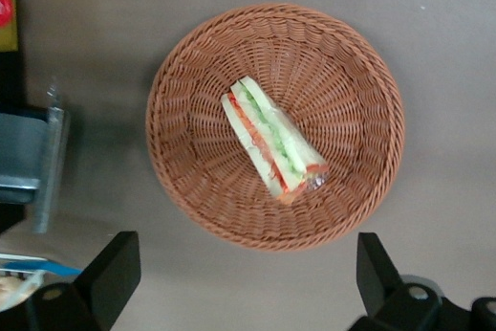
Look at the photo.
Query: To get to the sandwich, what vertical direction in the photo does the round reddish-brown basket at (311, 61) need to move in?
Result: Down
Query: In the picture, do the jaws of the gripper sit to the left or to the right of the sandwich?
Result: Left
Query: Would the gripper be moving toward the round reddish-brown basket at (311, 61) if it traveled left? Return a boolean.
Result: False
